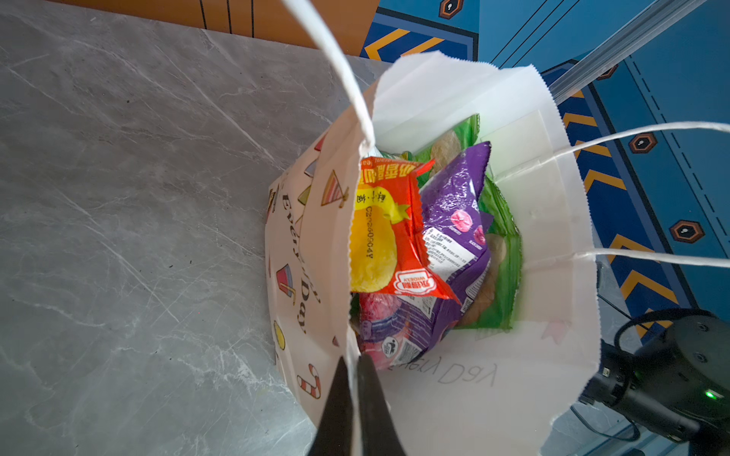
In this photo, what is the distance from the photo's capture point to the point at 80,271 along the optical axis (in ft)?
0.895

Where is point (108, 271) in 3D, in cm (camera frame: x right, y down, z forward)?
(-27.1, 4.9, 28.0)

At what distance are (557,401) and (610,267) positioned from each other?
69.8cm

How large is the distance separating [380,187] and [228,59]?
0.406 meters

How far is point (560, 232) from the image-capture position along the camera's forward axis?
0.180 meters

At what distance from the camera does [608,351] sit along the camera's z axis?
0.842ft

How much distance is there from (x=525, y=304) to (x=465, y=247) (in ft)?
0.188

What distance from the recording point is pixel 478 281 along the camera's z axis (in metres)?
0.201

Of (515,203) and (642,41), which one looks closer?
(515,203)

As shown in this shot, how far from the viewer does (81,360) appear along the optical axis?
0.254 m

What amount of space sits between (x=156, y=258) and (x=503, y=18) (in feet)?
2.305

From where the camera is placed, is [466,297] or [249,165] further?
[249,165]

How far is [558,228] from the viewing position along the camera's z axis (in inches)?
7.15

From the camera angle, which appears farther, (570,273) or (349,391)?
(570,273)

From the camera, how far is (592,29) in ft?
1.867

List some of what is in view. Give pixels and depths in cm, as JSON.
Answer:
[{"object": "paper bag", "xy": [474, 394], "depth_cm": 14.3}]

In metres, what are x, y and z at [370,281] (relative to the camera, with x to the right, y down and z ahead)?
(0.008, 0.030, 0.143)

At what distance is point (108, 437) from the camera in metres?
0.245
